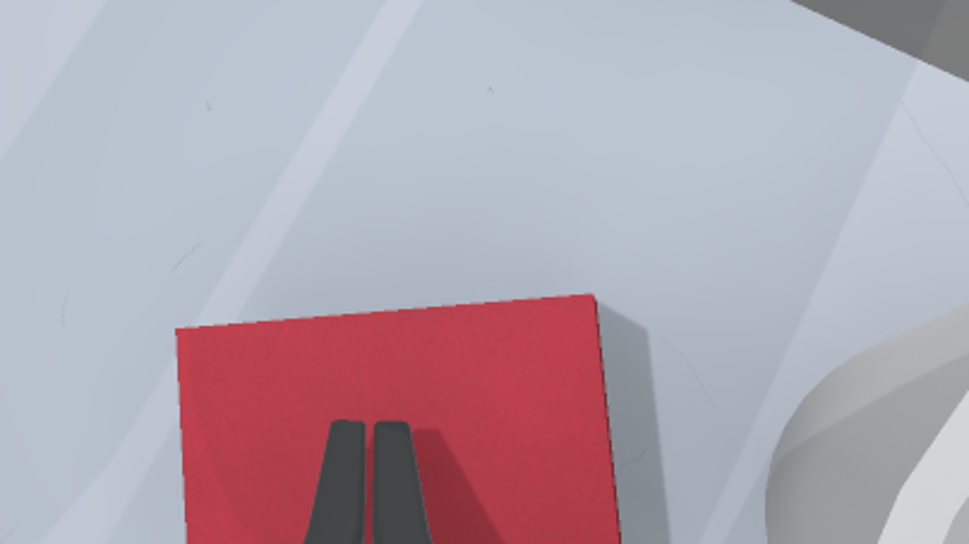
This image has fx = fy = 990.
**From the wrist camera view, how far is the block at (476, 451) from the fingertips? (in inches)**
The gap is 0.6 inches.

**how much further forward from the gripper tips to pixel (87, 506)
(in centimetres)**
Something like 3.3 centimetres.

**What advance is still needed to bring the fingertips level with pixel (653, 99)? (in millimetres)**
Pixel (653, 99) is 60 millimetres ahead.

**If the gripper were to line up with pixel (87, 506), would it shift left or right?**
Hmm, left.

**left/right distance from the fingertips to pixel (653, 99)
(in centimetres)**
Close to 4.9 centimetres right.

